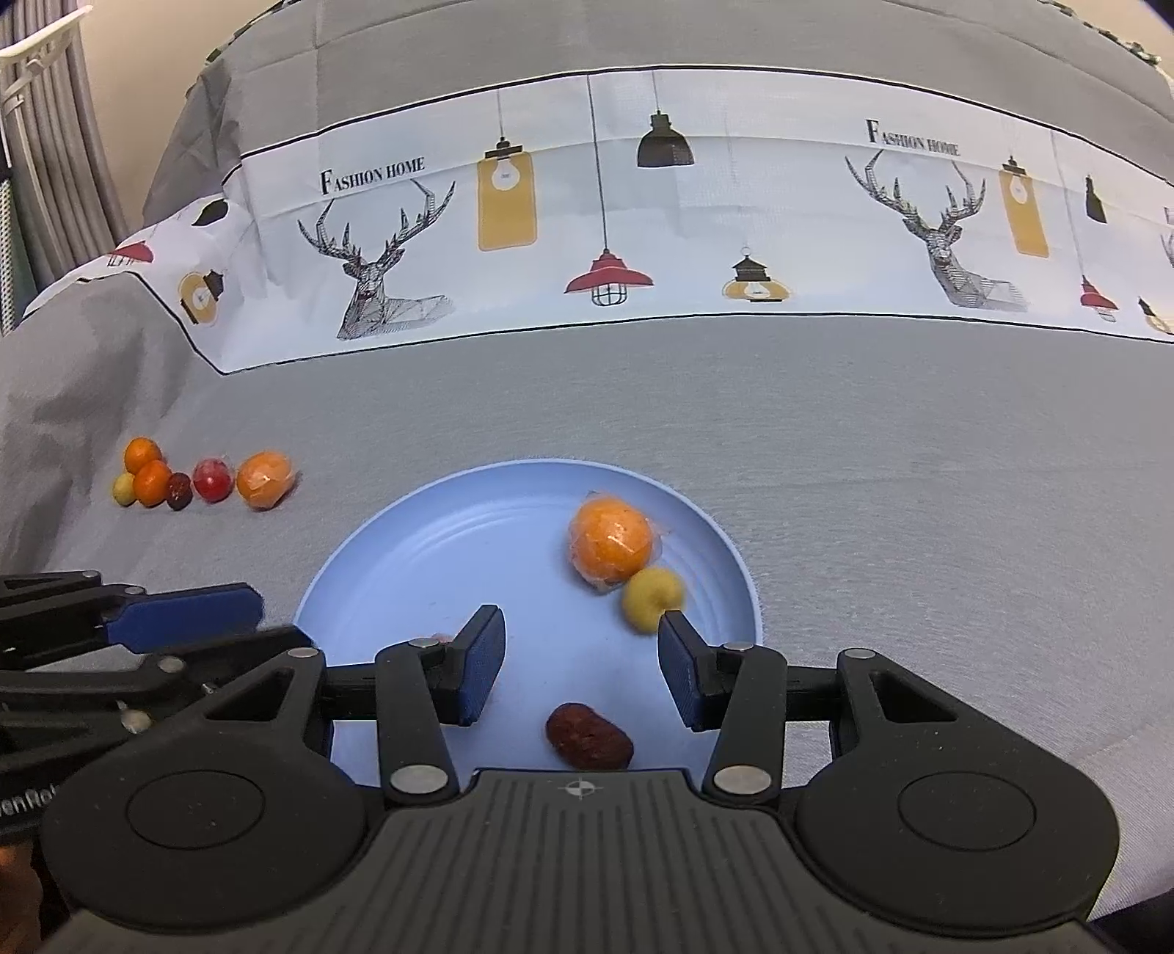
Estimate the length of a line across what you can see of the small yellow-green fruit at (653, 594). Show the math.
Real size ≈ 2.8 cm
Endpoints: (627, 619), (676, 574)
Size in pixels = √((676 − 627)² + (619 − 574)²) = 67 px
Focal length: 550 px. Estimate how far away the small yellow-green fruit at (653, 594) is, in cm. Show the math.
Distance = focal length × real size / size in pixels = 550 × 2.8 / 67 = 23.0 cm
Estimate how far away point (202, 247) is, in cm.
47.0
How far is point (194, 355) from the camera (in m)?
0.458
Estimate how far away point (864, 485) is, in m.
0.283
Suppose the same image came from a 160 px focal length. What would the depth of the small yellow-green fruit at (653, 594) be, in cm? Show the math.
Distance = focal length × real size / size in pixels = 160 × 2.8 / 67 = 6.7 cm
